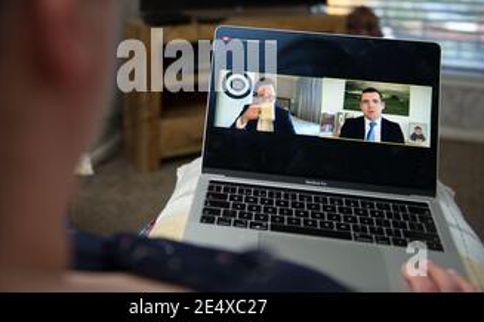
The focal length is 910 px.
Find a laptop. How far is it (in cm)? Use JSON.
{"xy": [323, 154], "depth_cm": 111.4}
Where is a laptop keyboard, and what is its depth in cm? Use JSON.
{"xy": [320, 213], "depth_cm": 104.9}
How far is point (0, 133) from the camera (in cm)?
58.9
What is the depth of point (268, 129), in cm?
112.6
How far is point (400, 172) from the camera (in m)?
1.105
